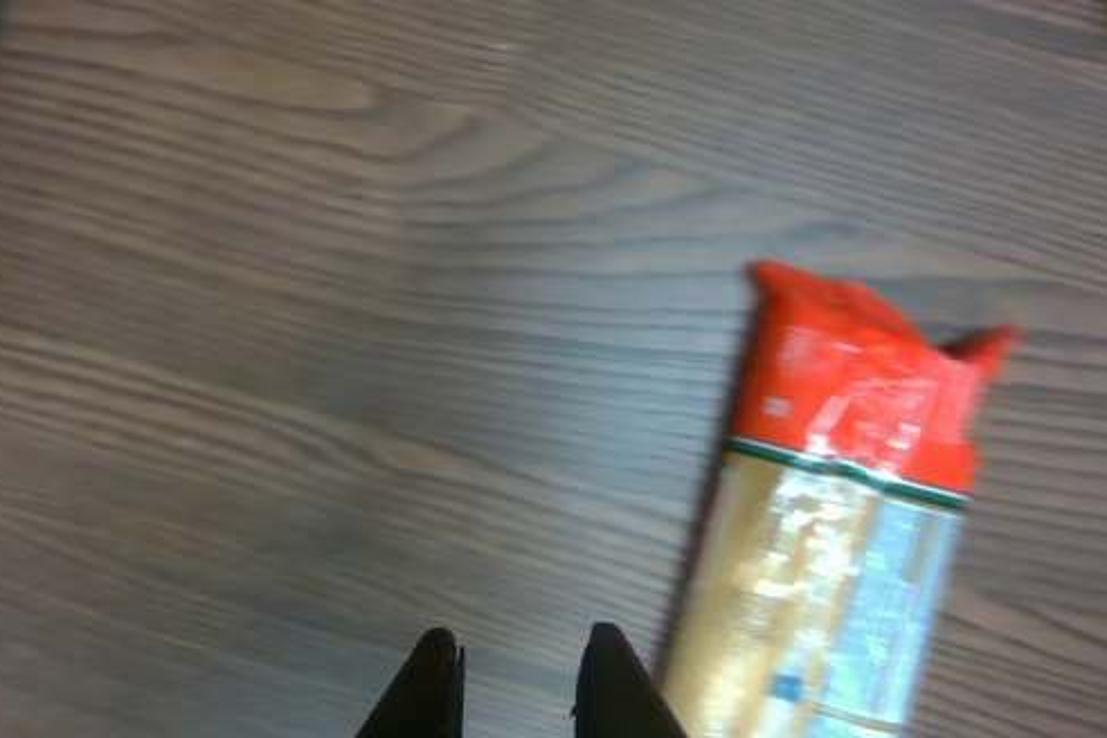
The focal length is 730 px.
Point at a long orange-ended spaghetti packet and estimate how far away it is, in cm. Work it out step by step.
Position in the image: (849, 464)
Endpoints: (708, 520), (943, 584)
Apparent size = √((943 - 708)² + (584 - 520)²) = 244 px
True size ≈ 8.0 cm
Depth = focal length × true size / apparent size = 730 × 8.0 / 244 = 23.9 cm
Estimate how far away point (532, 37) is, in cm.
27.4
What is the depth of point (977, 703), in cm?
27.7
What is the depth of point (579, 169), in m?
0.275
